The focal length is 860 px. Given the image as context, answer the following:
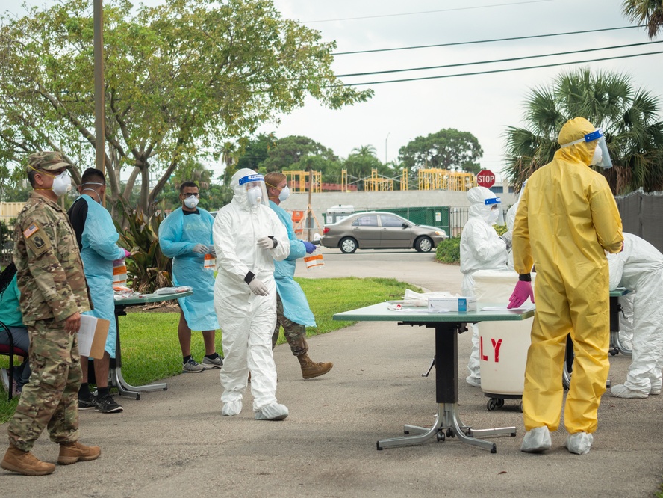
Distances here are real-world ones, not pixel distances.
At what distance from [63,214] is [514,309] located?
120 inches

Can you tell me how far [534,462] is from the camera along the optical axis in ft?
17.5

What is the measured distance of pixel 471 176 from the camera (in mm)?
77085

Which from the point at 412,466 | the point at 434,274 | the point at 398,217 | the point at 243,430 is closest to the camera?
the point at 412,466

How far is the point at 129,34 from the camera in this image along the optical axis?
78.1ft

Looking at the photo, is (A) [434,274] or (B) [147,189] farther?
(B) [147,189]

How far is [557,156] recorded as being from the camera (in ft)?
19.5

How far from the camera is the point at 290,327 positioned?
27.4ft

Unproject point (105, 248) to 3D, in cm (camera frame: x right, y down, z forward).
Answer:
(-187, 0, 708)

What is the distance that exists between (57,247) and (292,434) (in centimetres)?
214

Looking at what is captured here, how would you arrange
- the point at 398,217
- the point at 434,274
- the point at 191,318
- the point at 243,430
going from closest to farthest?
the point at 243,430
the point at 191,318
the point at 434,274
the point at 398,217

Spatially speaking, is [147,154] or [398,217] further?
[398,217]

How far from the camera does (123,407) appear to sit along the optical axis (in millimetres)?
7575

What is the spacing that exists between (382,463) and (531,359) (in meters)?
1.20

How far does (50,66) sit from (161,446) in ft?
66.4

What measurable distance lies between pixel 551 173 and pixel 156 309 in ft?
35.9

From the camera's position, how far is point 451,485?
4.90 metres

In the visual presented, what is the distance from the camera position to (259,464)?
5448mm

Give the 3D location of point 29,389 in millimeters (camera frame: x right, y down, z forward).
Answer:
(-1871, 872, 5305)

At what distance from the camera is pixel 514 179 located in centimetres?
2384

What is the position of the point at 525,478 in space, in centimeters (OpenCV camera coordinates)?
(113, 133, 499)

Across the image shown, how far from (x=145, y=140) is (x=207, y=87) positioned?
8.19 feet

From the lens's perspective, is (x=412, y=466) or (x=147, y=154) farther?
(x=147, y=154)
